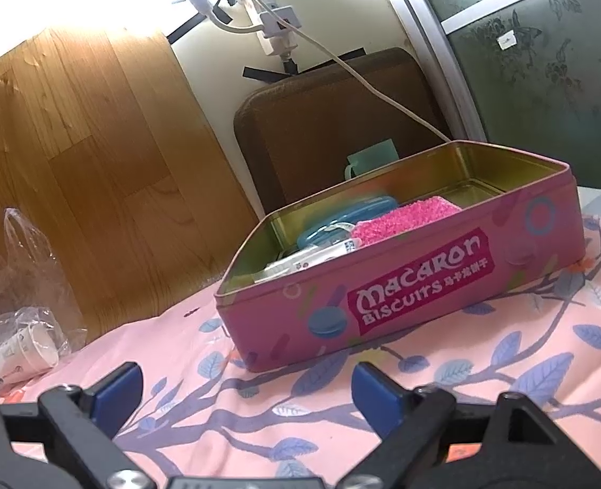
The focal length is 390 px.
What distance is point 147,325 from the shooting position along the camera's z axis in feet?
1.67

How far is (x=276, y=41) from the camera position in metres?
0.54

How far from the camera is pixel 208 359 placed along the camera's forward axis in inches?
12.77

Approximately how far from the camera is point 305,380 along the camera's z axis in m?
0.24

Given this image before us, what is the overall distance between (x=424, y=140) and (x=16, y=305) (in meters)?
0.74

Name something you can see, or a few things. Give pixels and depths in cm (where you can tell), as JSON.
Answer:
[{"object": "fuzzy pink cloth", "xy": [404, 217], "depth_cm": 35.0}, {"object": "pink biscuit tin", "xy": [439, 289], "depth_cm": 24.4}, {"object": "white tube", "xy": [306, 259]}]

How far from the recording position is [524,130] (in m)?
0.51

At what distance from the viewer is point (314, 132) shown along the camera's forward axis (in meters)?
0.59

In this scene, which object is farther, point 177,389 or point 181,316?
point 181,316

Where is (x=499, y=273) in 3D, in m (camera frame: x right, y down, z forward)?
(0.133, 0.017, 0.236)

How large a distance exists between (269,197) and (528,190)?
1.428 ft

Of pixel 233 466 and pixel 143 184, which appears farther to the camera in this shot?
pixel 143 184

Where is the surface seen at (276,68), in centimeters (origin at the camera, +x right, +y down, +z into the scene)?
(-3.2, -28.0, 57.9)

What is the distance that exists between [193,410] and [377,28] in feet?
2.15

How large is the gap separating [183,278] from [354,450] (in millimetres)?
477

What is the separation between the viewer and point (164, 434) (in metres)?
0.23

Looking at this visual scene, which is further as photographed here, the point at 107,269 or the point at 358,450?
the point at 107,269

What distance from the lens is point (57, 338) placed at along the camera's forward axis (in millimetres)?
495
